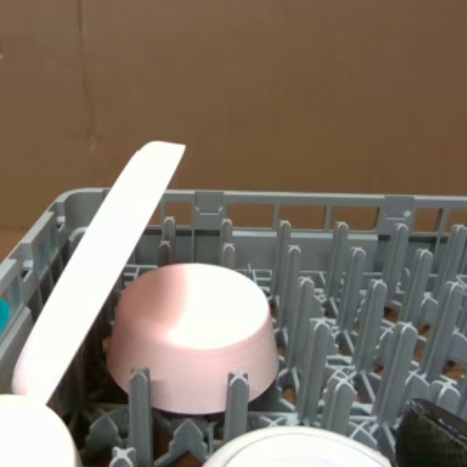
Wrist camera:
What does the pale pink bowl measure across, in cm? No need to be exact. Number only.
10
